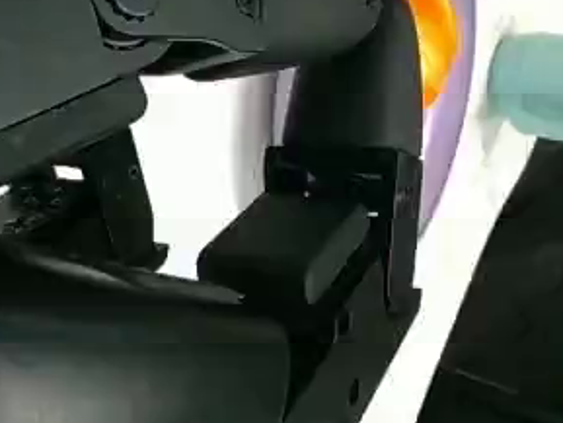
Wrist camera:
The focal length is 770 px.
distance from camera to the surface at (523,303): 101.2 cm
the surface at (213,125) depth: 29.3 cm
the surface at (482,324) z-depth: 102.4 cm
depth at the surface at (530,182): 106.4 cm
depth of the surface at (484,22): 52.7 cm
